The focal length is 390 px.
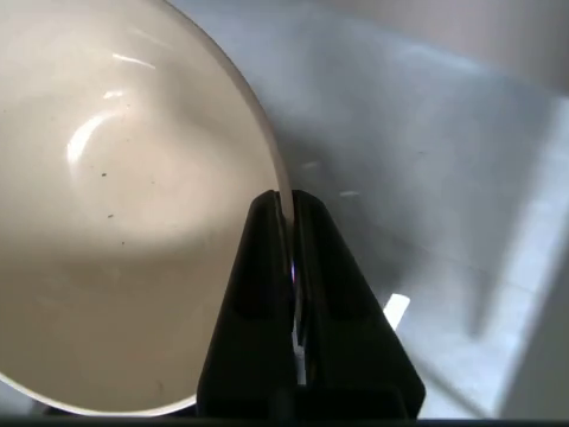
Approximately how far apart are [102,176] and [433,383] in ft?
2.239

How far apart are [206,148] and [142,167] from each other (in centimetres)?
3.5

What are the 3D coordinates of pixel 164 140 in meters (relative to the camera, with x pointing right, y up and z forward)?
(-0.054, 0.032, 0.168)

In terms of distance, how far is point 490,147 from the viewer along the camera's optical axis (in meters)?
0.587

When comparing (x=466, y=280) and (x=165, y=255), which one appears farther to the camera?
(x=466, y=280)

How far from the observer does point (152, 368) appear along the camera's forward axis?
5.94 inches

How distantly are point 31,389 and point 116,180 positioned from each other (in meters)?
0.092

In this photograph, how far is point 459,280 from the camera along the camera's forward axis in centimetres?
63.5

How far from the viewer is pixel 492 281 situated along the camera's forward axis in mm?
629

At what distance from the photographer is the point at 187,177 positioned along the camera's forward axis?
0.169 meters

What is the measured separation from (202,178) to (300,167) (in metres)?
0.468

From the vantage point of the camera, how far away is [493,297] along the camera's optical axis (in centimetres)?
63.4

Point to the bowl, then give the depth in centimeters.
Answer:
[83, 189], 17.6 centimeters

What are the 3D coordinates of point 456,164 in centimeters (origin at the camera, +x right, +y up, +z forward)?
(25.7, 7.4, 59.8)

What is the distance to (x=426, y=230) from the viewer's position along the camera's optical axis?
62.5 centimetres

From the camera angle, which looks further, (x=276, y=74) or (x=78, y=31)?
(x=276, y=74)

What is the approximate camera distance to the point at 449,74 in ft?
1.867
